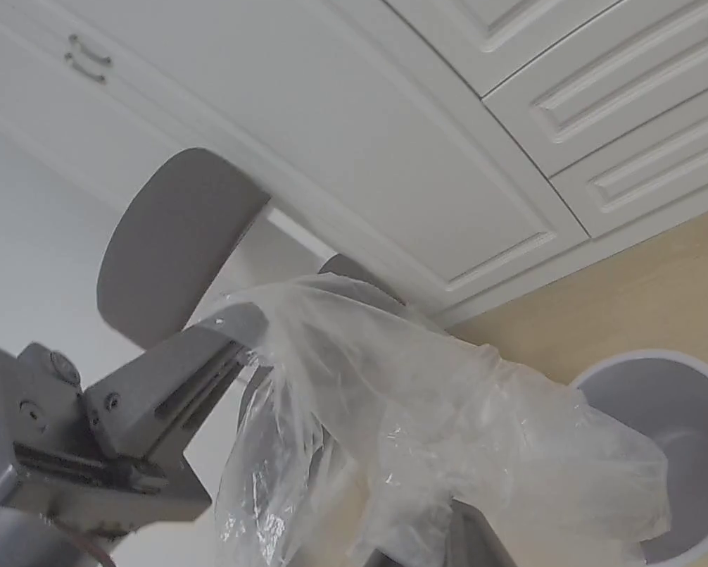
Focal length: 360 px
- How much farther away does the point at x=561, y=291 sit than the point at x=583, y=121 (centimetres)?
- 26.0 centimetres.
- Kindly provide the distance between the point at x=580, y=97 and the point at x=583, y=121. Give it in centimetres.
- 4.1 centimetres.
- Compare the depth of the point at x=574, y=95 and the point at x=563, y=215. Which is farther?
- The point at x=563, y=215.
